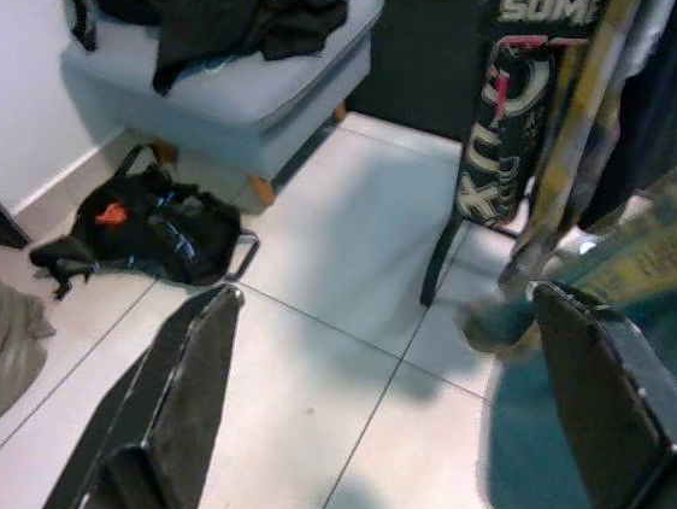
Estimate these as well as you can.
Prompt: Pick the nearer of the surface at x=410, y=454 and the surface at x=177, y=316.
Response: the surface at x=177, y=316

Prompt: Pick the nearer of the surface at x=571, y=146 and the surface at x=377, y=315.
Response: the surface at x=571, y=146

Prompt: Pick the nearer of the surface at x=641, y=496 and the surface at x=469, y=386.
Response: the surface at x=641, y=496

